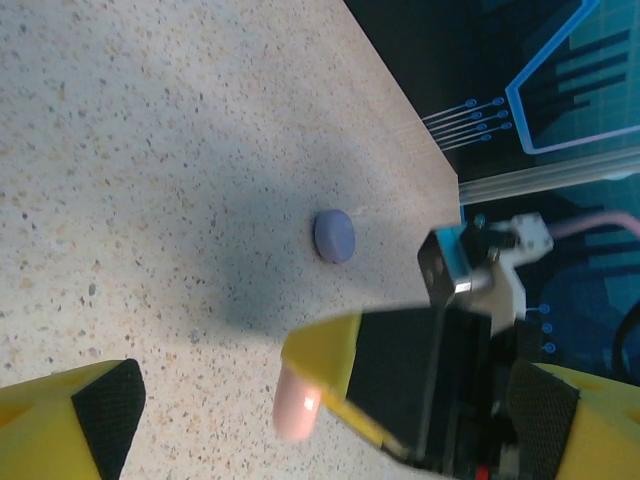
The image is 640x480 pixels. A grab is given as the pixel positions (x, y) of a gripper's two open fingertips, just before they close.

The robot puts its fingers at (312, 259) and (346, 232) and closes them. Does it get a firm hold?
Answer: Yes

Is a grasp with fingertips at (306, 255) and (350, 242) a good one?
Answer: Yes

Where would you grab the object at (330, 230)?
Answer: [[322, 200], [335, 275]]

